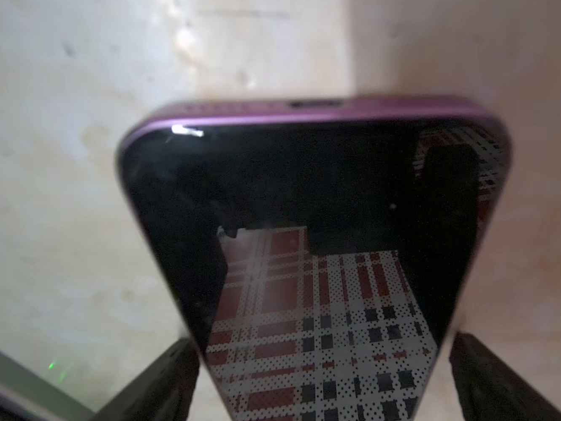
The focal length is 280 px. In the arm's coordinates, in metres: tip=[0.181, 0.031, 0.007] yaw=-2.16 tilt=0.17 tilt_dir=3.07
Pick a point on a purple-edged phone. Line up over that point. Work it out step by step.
Purple-edged phone: at (315, 197)
Spot straight below the gripper: (320, 341)
Error right in the image: about -0.002 m
Error up in the image: about 0.062 m
Image right, in the arm's axes = (cos(yaw), sin(yaw)) = (cos(-2.16), sin(-2.16)) = (-0.556, -0.831)
Image up, in the arm's axes = (-sin(yaw), cos(yaw)) = (0.831, -0.556)
Move = error right * image right + error up * image up = -0.002 * (-0.556, -0.831) + 0.062 * (0.831, -0.556) = (0.053, -0.033) m
Goal = tip + move = (0.181, 0.031) + (0.053, -0.033) = (0.234, -0.002) m
Length of the move = sqrt(0.053^2 + (-0.033)^2) = 0.062 m
Lined up before the move (within 0.02 m)? 0.062 >= 0.02, so no
